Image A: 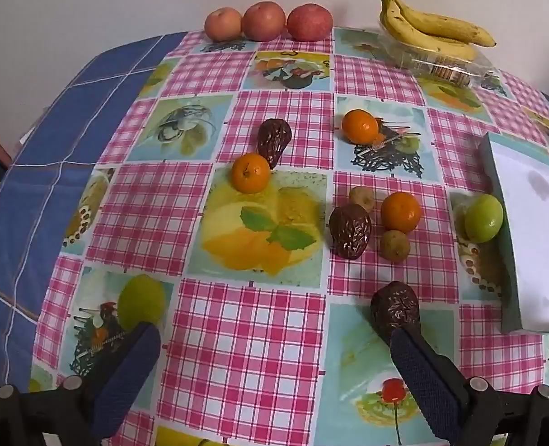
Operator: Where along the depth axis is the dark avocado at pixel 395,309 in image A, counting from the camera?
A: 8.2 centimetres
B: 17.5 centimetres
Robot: B
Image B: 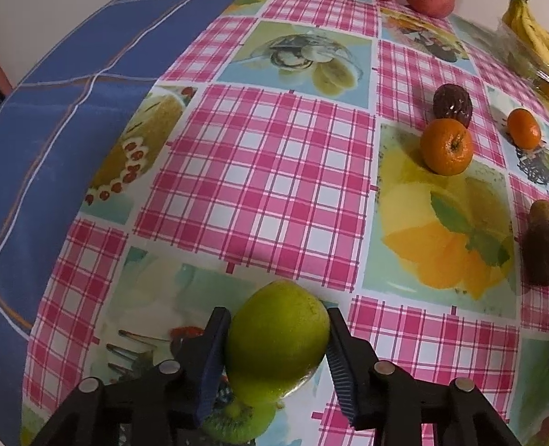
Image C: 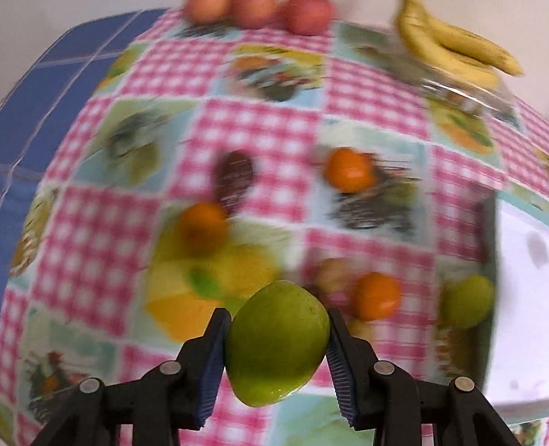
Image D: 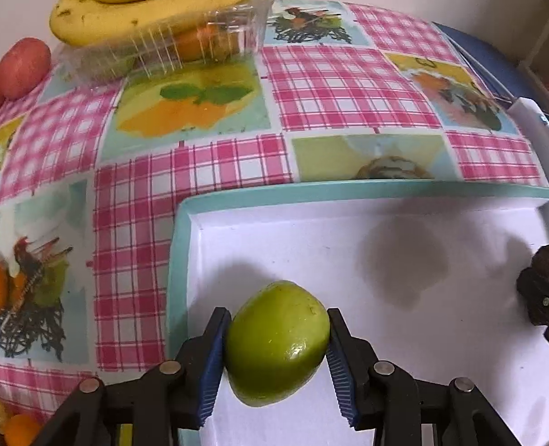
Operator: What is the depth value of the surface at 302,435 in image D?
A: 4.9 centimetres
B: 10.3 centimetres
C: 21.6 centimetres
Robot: B
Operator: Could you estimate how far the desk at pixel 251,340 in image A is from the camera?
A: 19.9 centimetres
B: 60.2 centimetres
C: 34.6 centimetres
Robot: A
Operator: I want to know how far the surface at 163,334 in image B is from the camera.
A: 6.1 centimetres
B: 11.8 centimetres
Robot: B
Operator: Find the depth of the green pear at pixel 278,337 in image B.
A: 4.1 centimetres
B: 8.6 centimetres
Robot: B
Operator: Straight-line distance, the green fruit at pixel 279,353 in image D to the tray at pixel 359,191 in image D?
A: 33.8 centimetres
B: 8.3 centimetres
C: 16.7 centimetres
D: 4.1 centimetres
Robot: B
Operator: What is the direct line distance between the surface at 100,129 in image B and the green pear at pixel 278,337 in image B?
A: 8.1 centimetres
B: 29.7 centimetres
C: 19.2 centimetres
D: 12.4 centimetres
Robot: C
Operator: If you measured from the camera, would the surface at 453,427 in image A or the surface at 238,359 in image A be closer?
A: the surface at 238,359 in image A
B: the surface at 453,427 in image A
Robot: B
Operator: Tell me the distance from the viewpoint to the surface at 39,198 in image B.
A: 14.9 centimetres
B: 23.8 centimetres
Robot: A
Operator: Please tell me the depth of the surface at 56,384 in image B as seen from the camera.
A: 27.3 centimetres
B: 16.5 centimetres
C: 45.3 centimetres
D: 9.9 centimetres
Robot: D
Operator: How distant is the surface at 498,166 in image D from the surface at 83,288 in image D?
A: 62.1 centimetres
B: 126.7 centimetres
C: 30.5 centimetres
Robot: C
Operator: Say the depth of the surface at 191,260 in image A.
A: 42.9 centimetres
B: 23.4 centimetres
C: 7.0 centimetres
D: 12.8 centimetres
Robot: B
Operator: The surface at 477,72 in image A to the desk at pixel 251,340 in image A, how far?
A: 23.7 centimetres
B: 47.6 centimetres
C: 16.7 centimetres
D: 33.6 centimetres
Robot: B
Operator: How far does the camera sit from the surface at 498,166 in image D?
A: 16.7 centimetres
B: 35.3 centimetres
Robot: A
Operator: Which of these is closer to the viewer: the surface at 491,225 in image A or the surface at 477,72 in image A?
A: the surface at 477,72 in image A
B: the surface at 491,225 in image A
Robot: B
